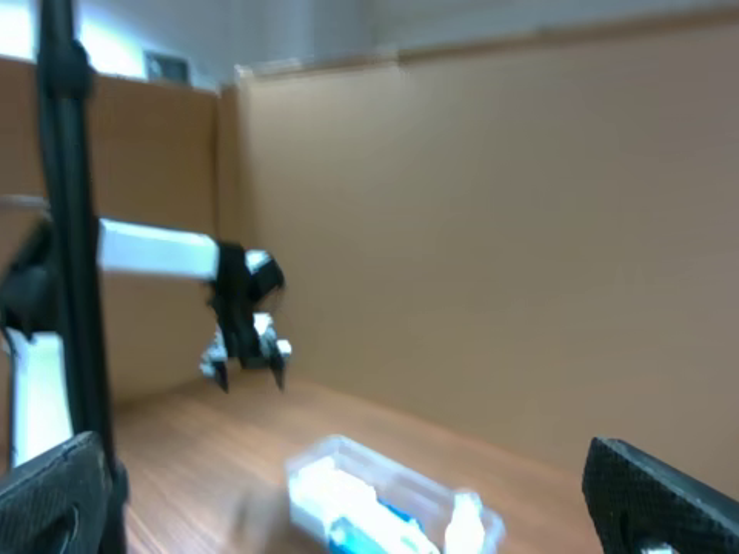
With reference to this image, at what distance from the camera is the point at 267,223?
1.318 metres

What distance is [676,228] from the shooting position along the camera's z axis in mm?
763

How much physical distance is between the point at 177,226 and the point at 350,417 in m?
0.619

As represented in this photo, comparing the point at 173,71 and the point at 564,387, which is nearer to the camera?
the point at 564,387

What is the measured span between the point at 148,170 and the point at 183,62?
178.7 cm

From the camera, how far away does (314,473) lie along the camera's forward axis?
799 millimetres

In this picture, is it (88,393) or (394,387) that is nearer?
(88,393)

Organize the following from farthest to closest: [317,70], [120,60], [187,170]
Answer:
1. [120,60]
2. [187,170]
3. [317,70]

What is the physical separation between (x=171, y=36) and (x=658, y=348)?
2.651 m

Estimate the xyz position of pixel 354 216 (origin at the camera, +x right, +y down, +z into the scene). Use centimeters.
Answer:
(-3.4, -13.8, 113.8)

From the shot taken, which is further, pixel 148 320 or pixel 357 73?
pixel 148 320

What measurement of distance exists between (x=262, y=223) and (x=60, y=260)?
1055 mm

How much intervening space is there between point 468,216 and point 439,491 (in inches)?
19.90

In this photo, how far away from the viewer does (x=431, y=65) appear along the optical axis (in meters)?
0.961

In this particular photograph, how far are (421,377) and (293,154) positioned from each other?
0.612m

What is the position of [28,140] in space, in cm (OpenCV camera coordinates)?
(-64.6, -25.8, 92.3)

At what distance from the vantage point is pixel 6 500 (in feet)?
0.217

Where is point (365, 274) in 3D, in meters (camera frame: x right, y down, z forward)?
(-0.009, -0.005, 1.148)

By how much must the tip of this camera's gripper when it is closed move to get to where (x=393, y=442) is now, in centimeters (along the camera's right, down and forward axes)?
(5.1, 30.3, 92.6)

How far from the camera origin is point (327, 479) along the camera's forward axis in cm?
80.6

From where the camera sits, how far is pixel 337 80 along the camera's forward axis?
3.614 feet

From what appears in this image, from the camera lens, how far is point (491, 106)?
2.967 feet

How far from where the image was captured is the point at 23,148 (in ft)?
3.012

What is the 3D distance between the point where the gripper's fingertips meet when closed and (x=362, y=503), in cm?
68.9

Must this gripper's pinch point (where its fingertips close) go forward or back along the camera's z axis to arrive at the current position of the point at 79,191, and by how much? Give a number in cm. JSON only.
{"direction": "forward", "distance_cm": 19.0}

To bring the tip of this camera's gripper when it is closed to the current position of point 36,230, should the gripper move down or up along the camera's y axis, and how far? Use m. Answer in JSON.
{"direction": "up", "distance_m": 0.086}

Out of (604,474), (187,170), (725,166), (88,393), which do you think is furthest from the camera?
(187,170)
